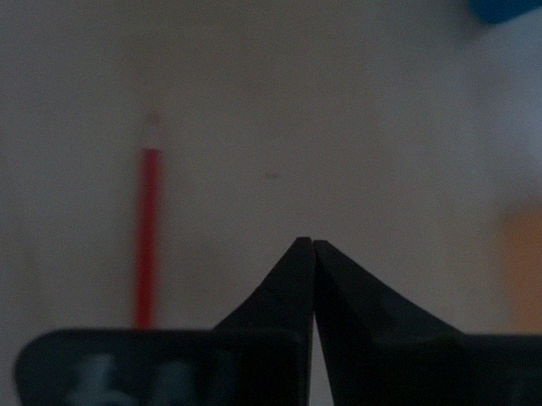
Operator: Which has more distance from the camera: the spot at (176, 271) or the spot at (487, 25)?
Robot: spot at (487, 25)
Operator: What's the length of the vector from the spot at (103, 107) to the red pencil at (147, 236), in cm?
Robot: 5.3
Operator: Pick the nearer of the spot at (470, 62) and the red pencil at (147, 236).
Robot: red pencil at (147, 236)
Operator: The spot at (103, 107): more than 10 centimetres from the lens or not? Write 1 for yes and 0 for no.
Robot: 1
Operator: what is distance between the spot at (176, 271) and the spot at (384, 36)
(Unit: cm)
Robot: 16.7
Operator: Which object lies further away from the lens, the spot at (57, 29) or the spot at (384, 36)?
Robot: spot at (384, 36)
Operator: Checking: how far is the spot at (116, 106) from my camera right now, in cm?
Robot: 14.5
